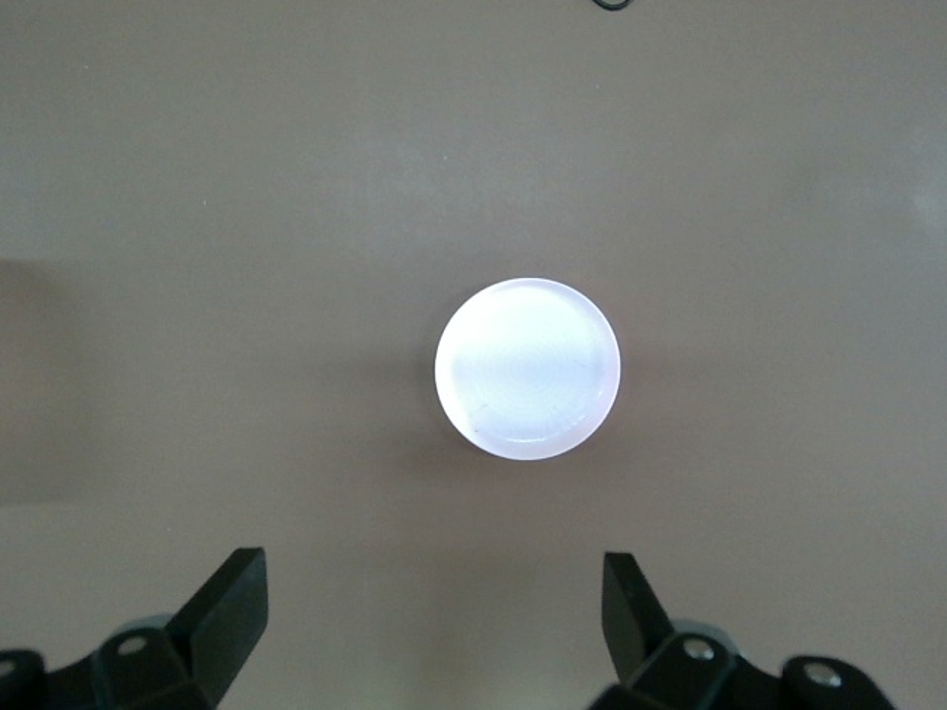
Input: Ignoring left-right and up-down, how far ahead of the fingers along the approach axis is the white round plate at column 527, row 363?
Output: About 42.5 cm
Input: Does the white round plate lie on the left-hand or right-hand side of the gripper?
Output: Right
Input: Vertically, in the tool's frame, how far is it from the tool tip's line to the white round plate?
Output: Up: 0.5 cm
